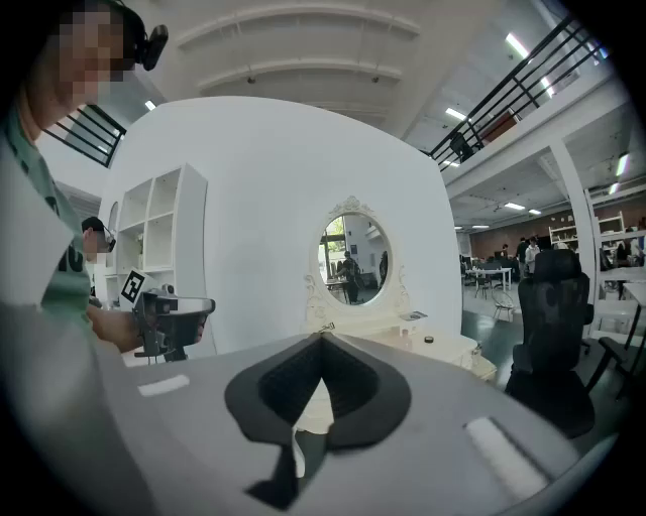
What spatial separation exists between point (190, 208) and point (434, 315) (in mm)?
1724

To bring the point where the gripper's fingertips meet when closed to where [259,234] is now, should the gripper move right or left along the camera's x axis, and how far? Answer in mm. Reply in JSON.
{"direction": "left", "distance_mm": 353}

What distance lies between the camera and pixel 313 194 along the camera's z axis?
868 mm

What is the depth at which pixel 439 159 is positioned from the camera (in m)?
2.56

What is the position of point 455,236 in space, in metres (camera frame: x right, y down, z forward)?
(1.060, -0.174, 0.975)

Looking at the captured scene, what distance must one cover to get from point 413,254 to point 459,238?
14.892ft

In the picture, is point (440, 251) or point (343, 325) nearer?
point (343, 325)

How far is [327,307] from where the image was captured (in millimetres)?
830

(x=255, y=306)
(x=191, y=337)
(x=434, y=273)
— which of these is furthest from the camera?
(x=434, y=273)

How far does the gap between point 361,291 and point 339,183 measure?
0.68 meters

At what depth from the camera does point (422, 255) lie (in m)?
0.91

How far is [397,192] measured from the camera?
921 mm

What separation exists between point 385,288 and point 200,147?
1.72m

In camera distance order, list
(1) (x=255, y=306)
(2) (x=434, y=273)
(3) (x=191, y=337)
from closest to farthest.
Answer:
(3) (x=191, y=337) < (1) (x=255, y=306) < (2) (x=434, y=273)

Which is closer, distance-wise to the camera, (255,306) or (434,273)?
(255,306)

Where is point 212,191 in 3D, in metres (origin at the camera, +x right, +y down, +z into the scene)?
(-0.735, -0.445, 0.846)

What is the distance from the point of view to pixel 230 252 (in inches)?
32.62

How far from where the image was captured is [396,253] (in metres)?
0.88

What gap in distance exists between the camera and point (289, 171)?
0.87 meters

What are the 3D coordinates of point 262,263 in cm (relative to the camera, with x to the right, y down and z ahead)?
(-33.6, 3.1, 83.0)

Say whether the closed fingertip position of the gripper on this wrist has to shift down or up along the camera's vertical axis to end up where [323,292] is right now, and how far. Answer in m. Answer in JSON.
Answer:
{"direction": "down", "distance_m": 0.142}

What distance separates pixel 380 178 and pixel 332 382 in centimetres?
110.0

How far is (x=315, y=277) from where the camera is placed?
2.759 feet

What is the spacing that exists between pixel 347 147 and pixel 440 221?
86.5cm

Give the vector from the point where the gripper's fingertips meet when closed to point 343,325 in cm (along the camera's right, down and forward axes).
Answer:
(13.1, 33.2, 72.2)

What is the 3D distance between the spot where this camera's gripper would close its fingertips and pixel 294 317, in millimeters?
787

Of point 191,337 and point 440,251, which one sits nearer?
point 191,337
